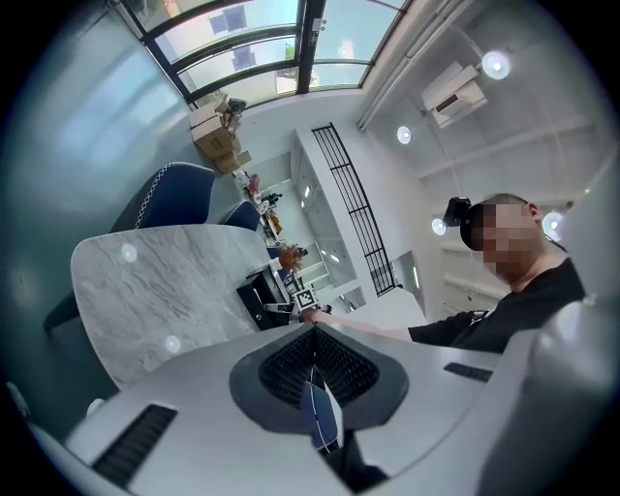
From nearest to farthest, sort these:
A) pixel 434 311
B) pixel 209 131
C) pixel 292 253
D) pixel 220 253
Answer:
pixel 220 253
pixel 292 253
pixel 209 131
pixel 434 311

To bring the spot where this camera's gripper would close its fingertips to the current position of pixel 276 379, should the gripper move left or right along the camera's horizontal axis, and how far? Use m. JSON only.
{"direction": "left", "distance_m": 0.028}

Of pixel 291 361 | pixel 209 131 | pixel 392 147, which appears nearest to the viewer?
pixel 291 361

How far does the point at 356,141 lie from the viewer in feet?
13.719

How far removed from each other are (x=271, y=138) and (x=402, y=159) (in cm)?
441.6

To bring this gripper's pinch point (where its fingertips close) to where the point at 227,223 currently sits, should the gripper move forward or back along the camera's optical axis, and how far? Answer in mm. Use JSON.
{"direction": "forward", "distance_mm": 577}

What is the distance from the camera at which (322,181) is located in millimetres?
4263

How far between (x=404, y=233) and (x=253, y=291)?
5.309 m

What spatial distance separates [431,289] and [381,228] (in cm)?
336.2

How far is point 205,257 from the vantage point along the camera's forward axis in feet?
1.160

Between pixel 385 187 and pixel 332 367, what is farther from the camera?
pixel 385 187

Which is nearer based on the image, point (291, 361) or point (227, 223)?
point (291, 361)

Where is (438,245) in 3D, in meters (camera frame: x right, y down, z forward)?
(4.758, -0.130, 4.550)

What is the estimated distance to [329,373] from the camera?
0.082 metres

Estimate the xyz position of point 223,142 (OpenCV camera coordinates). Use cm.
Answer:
(-172.5, -205.7, 220.6)

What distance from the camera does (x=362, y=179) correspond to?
4289mm

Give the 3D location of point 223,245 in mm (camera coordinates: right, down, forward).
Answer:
(-323, -12, 482)

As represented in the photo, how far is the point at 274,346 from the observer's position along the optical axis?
0.240 ft

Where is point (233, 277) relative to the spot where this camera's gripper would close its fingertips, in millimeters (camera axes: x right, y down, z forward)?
(-280, 46, 357)

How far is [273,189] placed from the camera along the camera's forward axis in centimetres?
619.6

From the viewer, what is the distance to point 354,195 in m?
4.365

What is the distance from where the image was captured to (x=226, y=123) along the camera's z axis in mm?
2101

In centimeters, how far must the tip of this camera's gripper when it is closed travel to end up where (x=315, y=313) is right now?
42.2

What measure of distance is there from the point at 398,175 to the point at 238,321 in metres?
5.698

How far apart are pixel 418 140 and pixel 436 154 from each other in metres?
0.741

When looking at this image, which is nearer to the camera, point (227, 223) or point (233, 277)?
point (233, 277)

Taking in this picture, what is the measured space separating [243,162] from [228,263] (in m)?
4.892
